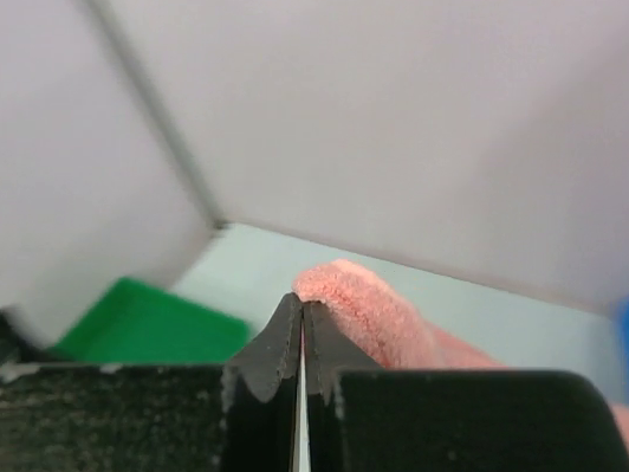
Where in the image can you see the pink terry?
(377, 310)

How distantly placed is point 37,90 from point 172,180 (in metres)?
0.325

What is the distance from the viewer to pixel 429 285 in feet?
2.488

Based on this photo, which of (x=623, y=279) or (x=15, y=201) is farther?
(x=15, y=201)

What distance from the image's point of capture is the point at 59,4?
76.5cm

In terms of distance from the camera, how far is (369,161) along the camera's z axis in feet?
2.250

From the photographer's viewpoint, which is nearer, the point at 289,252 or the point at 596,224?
the point at 596,224

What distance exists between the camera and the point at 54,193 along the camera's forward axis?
0.837 metres

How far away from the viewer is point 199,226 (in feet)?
3.660

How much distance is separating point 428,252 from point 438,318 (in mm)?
114

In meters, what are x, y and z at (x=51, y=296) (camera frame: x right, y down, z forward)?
(-0.509, 0.117, 0.877)

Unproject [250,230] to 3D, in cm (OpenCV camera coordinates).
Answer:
(-13.7, -1.3, 98.0)

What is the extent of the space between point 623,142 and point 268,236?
2.073 feet

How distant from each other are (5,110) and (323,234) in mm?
580

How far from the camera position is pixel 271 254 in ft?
2.985

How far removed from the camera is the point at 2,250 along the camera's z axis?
2.594 ft

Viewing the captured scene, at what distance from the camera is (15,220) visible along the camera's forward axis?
0.795 metres
